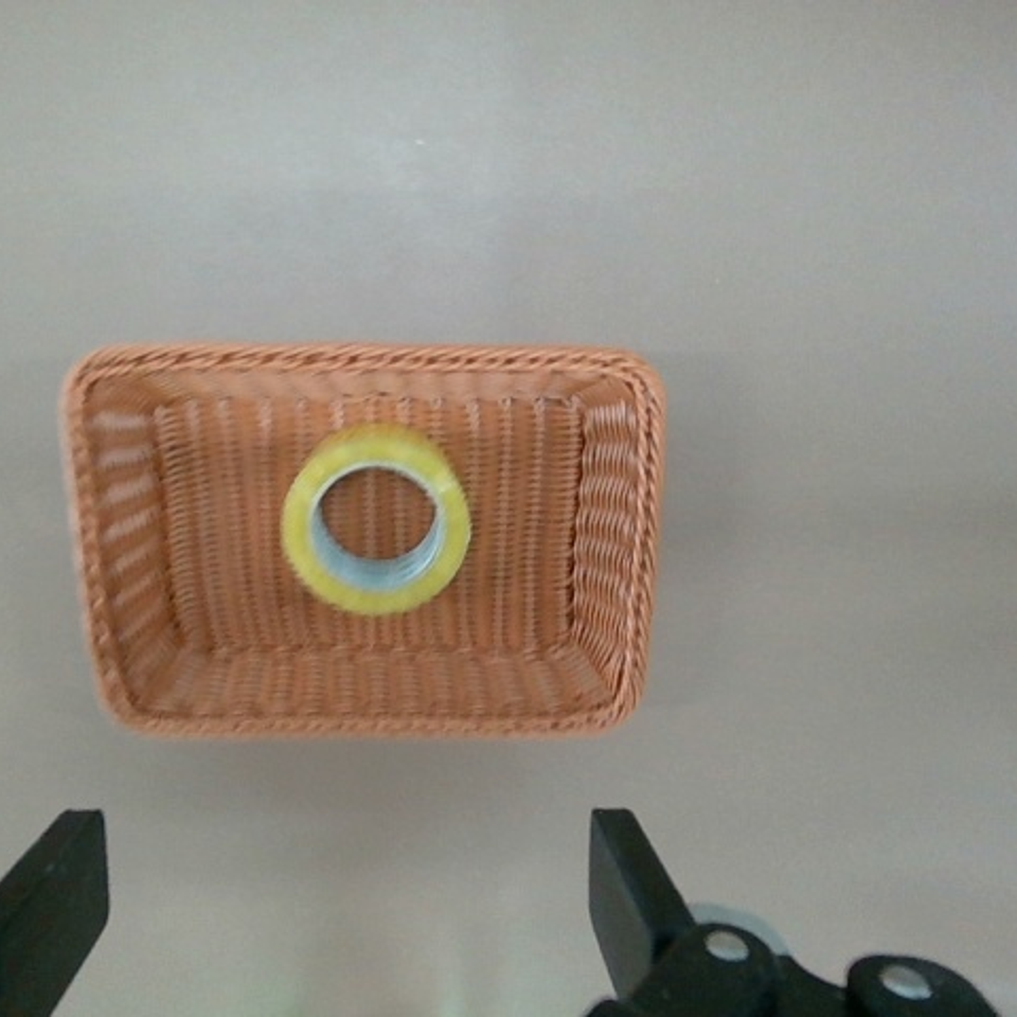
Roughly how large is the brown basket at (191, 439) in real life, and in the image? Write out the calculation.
Physical size ≈ 34.0 cm
Opposite edges: (79, 540), (655, 540)
Size in the image = 655 - 79 = 576 px
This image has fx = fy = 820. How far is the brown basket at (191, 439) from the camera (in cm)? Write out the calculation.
Depth = focal length · physical size / size in the image = 820 · 34.0 / 576 = 48.4 cm
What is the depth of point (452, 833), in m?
0.61
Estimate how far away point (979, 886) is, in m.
0.64
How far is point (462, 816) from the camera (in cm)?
61.0
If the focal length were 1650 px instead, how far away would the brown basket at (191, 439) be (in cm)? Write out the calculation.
Depth = focal length · physical size / size in the image = 1650 · 34.0 / 576 = 97.4 cm
